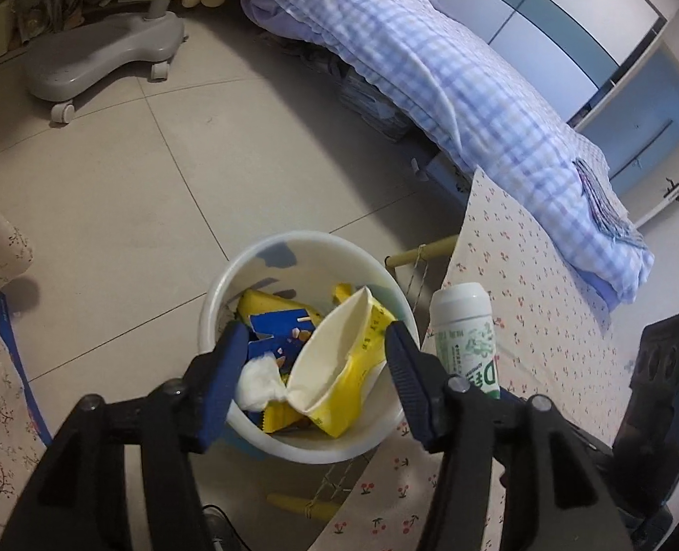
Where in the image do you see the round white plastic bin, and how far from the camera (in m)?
[229, 287], 0.205 m

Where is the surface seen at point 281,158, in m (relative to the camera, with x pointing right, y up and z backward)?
(-0.139, 0.286, -0.686)

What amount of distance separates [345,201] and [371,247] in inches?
5.15

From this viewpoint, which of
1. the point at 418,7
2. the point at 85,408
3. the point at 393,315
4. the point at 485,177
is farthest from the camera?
the point at 418,7

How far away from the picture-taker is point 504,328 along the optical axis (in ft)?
0.989

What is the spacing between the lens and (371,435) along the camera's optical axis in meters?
0.208

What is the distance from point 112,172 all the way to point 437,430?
690mm

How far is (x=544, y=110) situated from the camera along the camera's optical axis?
770 mm

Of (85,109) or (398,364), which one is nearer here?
(398,364)

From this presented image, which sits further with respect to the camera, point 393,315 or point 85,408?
point 393,315

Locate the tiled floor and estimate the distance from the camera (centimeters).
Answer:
(132, 190), 48.2 centimeters

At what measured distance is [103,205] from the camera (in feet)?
1.446

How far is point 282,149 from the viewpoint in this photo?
69.9cm

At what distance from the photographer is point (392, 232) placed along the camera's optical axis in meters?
0.752

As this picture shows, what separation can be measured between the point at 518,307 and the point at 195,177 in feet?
2.061

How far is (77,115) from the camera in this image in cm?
45.9

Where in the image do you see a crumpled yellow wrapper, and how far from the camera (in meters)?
(351, 375), 0.235 meters

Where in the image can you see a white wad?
(256, 382)

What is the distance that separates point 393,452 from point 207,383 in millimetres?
190

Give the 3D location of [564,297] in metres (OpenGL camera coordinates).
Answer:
(0.390, -0.047, -0.412)

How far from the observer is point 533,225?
450mm
